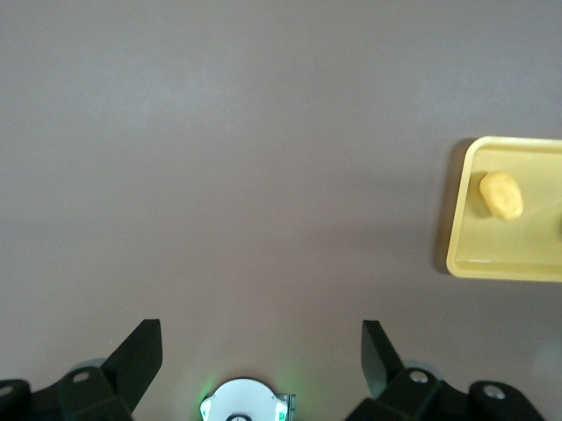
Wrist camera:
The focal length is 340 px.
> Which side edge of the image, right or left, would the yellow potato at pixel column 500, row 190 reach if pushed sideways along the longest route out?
Left.
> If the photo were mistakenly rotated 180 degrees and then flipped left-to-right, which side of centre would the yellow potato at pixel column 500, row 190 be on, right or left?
Right.
